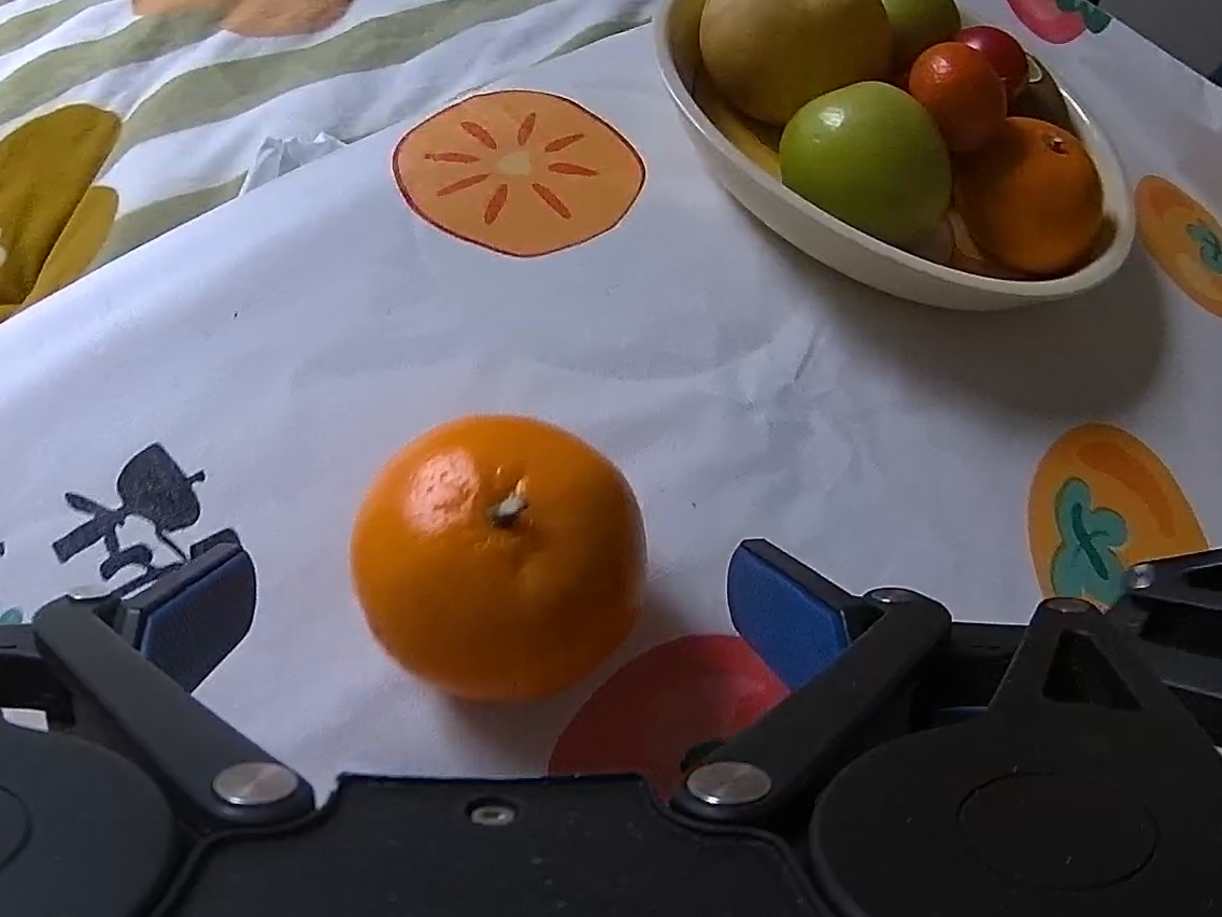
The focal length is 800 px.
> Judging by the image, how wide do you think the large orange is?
About 0.059 m
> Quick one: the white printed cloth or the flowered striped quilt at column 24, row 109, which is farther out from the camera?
The flowered striped quilt
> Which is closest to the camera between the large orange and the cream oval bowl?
The large orange
